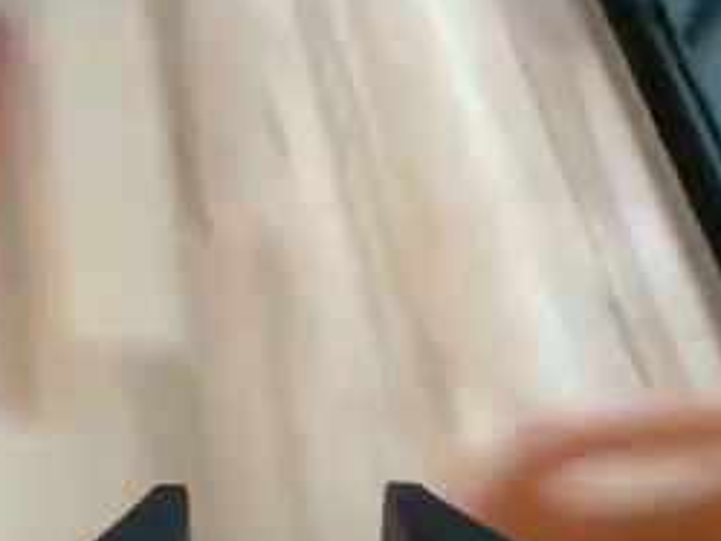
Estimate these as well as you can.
- is pixel (331,380) closer than 76 cm to the camera
= Yes.
- Does pixel (328,53) fall at a range of less than 20 cm from the camera?
= No.
- Which is further off, pixel (673,198) or pixel (207,244)?
= pixel (673,198)
- Find the distance between pixel (482,241) and the camera. (in cm) Round it.
= 40
- How far away from the viewer does pixel (435,311) sit, in cm? Round it.
= 37
- Camera distance of pixel (39,186), in cm? Round it.
= 33
